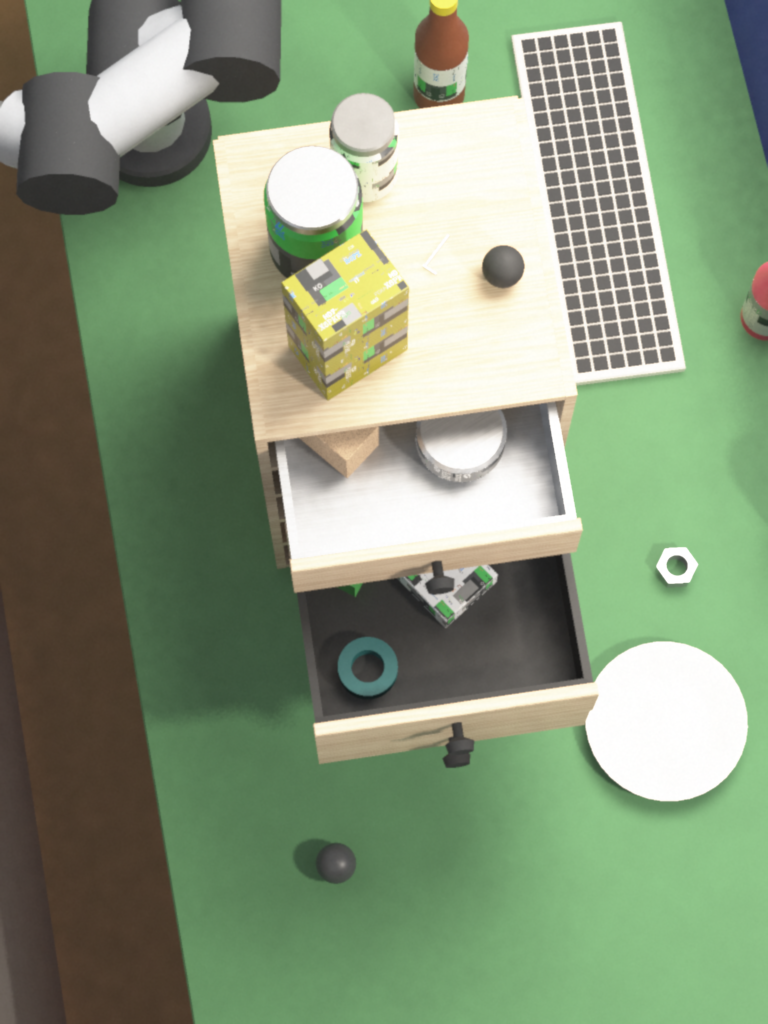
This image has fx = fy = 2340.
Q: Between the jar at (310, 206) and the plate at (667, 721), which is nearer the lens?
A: jar
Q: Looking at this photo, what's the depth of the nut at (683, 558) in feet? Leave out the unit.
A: 8.4
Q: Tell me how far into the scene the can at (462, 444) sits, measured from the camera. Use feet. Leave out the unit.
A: 7.2
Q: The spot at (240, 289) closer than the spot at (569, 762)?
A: yes
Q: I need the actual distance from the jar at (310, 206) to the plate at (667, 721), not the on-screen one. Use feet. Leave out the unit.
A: 2.5
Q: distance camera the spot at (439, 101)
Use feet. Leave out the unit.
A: 8.8
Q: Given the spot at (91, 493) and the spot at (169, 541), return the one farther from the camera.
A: spot at (91, 493)
